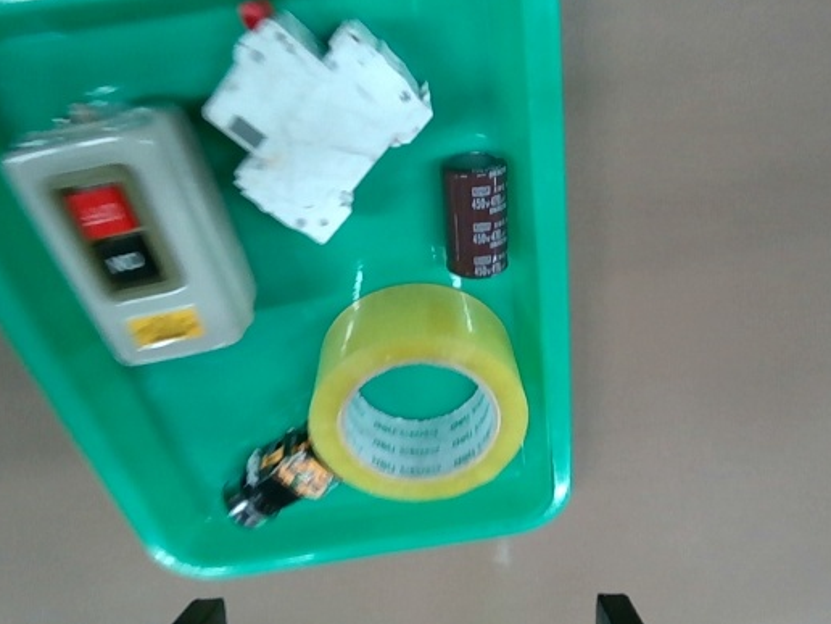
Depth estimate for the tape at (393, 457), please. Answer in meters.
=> about 0.348 m
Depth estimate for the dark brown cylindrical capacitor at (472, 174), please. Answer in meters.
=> about 0.263 m
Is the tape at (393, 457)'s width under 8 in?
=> yes
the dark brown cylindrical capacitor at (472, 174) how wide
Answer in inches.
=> about 1.0 in
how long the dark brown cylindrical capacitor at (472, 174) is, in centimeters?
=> about 5.4 cm
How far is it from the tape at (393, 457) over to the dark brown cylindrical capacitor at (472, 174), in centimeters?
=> about 16.1 cm
